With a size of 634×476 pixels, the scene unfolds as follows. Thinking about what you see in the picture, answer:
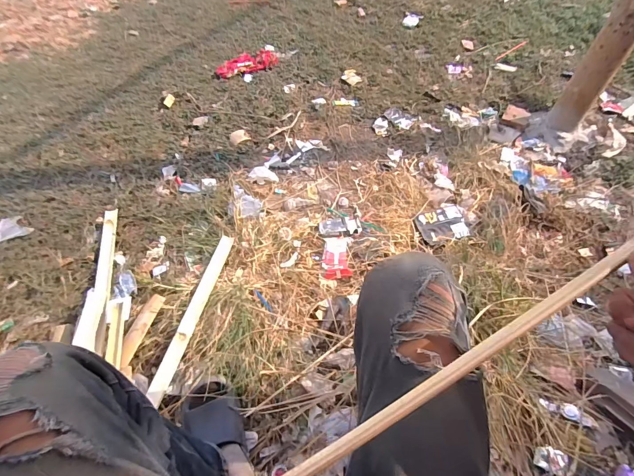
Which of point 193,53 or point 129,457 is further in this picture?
point 193,53

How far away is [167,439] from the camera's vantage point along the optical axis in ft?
1.535

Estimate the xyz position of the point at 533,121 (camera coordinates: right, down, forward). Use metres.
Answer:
(0.831, -0.447, 1.313)

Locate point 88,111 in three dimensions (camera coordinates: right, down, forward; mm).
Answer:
(-871, -481, 1303)

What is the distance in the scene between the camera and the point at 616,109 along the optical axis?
1.339m

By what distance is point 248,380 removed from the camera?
770mm

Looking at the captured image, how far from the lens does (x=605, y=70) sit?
1.073 m

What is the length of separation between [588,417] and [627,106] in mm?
1287

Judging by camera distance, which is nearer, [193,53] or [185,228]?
[185,228]

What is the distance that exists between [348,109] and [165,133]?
701 mm

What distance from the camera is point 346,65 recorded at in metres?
1.507

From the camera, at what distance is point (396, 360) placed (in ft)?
1.153

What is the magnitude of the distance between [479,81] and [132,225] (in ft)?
4.792

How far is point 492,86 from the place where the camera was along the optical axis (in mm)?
1435

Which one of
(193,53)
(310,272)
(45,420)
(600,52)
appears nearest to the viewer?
(45,420)

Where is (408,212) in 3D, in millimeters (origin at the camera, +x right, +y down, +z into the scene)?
(292, -80, 1086)

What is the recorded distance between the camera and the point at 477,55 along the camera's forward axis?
1578 mm

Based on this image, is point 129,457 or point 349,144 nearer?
point 129,457

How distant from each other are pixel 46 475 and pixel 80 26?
2079 mm

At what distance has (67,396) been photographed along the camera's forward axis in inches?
13.72

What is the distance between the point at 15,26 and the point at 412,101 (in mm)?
1939

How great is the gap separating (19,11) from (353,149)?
195.1 centimetres

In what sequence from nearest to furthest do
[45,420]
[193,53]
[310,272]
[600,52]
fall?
[45,420]
[310,272]
[600,52]
[193,53]
